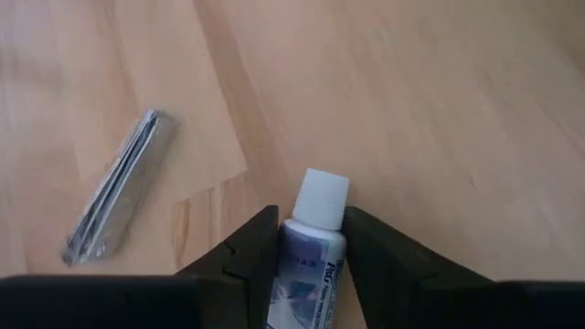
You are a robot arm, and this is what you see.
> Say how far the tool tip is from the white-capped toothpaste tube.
1.1 in
